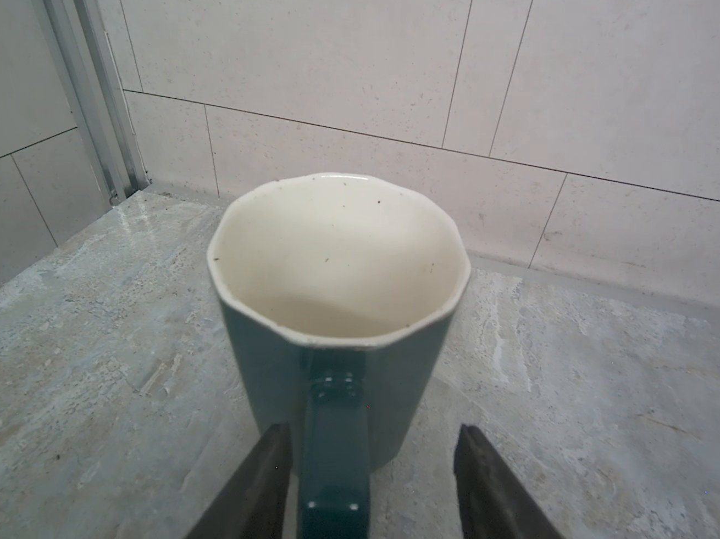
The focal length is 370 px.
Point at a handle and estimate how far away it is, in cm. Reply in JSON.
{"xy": [336, 455], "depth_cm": 8.2}
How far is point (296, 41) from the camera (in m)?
0.282
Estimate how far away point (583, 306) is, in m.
0.273
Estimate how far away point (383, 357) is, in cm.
9.5
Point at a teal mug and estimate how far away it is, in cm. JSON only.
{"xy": [336, 257], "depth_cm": 17.0}
